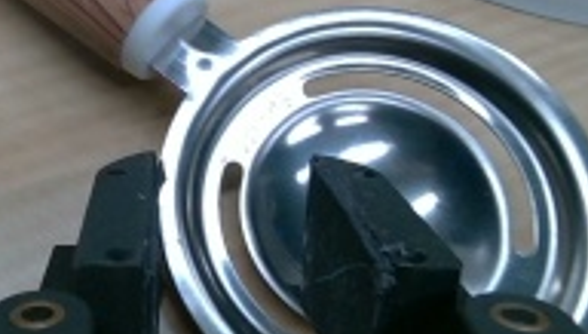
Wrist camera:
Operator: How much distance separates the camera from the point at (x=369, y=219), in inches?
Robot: 3.2
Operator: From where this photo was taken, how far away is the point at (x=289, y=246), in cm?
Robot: 10.3
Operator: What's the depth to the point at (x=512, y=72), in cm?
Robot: 11.9
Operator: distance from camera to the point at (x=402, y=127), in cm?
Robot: 11.3
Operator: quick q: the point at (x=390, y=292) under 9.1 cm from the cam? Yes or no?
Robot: yes
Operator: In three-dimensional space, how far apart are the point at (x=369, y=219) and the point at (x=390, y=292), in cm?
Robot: 1.2
